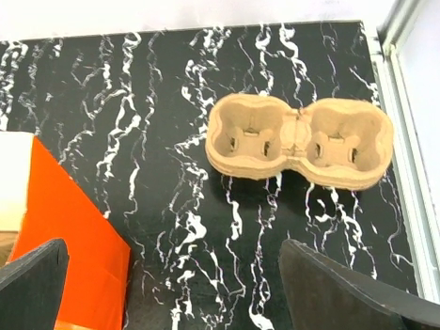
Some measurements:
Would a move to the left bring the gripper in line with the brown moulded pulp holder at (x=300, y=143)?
No
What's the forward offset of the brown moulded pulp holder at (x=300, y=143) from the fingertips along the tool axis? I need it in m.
0.248
